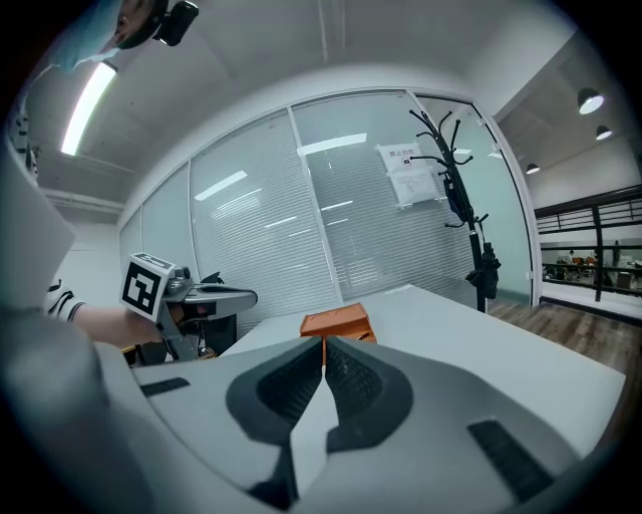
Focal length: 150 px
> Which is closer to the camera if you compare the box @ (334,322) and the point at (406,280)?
the box @ (334,322)
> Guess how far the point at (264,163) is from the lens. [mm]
989 mm
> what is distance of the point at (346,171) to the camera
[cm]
93.4 cm
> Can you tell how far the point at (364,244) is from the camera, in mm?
932 mm
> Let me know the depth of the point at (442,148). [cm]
59.1 cm
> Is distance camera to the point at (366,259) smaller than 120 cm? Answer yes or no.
yes
